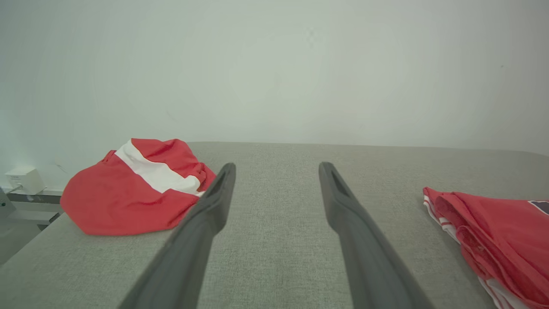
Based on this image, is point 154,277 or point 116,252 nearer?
point 154,277

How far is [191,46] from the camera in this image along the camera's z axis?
1.800 feet

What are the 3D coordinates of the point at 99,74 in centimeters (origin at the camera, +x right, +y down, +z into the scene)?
(-50.8, -25.6, 57.9)

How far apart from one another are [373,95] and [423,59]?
0.515 feet

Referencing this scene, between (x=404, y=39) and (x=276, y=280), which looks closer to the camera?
(x=276, y=280)

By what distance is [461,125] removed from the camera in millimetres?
634

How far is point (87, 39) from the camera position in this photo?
540 mm

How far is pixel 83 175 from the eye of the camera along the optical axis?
0.883 ft

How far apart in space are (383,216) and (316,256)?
111 mm

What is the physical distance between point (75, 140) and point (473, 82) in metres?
1.26

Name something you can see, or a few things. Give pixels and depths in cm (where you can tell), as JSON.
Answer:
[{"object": "crumpled garment", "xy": [128, 193], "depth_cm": 27.2}, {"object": "small white box", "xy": [24, 180]}, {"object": "folded garment", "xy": [493, 227], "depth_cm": 22.0}]

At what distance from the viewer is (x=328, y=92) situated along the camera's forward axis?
59.5 cm

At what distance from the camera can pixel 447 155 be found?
0.45 metres

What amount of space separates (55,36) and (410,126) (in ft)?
3.49

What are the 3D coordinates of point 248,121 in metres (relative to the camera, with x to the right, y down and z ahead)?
(-0.078, -0.127, 0.634)

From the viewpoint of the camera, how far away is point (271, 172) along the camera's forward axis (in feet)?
1.18

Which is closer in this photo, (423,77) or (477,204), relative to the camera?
(477,204)

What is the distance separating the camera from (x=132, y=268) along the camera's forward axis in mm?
211
